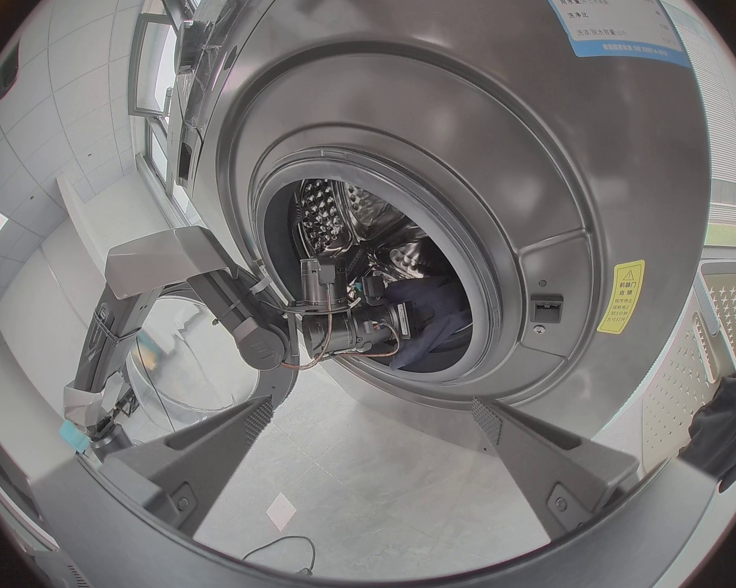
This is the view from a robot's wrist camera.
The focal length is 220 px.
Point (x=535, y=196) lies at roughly 8.5 cm from the camera.
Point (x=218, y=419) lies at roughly 6.4 cm from the camera.
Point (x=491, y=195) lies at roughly 10.1 cm from the camera.
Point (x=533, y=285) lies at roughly 11.9 cm from the camera.
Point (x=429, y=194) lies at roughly 11.8 cm from the camera.
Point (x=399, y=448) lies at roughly 49.7 cm from the camera.
